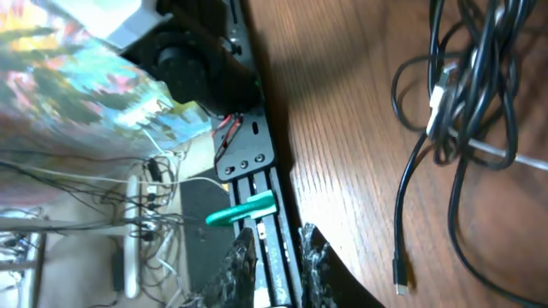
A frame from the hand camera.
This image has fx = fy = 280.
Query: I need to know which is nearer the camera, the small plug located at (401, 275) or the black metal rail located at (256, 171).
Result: The small plug.
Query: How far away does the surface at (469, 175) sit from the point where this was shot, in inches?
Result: 8.7in.
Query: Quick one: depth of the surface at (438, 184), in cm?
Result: 23.0cm.
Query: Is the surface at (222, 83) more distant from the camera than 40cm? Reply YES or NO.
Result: NO.
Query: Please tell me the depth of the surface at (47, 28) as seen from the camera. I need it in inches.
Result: 32.6in.
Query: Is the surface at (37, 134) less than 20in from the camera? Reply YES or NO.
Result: NO.
